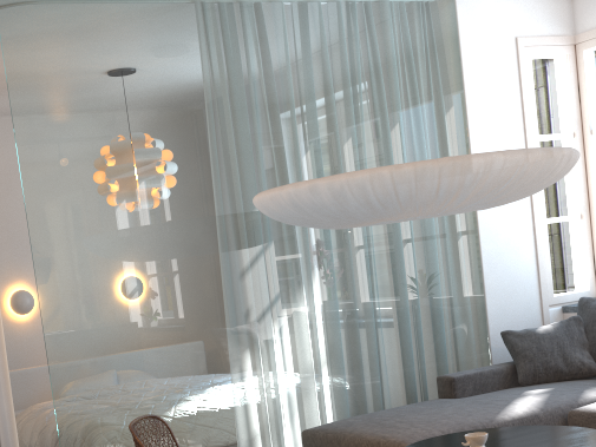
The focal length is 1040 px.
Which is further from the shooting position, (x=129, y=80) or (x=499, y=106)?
(x=499, y=106)

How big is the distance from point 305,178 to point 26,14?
1.76 metres

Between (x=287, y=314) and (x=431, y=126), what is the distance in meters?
1.52

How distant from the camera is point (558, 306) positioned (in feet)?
22.9

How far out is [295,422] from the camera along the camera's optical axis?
19.3 feet

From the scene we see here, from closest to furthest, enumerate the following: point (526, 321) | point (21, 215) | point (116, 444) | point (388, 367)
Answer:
1. point (116, 444)
2. point (388, 367)
3. point (526, 321)
4. point (21, 215)

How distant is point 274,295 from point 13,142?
3.61m

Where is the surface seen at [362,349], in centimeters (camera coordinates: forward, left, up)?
(615, -38, -74)

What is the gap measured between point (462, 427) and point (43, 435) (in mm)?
2853

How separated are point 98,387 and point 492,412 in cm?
202

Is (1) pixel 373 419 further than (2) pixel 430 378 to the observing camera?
No

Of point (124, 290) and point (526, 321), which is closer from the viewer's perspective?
point (124, 290)

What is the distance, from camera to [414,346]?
6348 mm

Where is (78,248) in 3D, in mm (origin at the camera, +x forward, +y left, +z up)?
(5300, 1119, -120)

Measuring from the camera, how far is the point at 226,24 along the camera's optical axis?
587 centimetres

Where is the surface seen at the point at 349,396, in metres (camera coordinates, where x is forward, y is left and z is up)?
(6.07, -0.31, -1.01)

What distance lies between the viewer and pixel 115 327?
5.36 meters

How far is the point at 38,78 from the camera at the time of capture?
528cm

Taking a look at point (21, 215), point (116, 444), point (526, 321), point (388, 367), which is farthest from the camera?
point (21, 215)

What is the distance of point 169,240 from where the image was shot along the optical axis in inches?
219

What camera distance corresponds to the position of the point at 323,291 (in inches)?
238

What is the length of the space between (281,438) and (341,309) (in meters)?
0.83

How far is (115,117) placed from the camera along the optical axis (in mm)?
5482
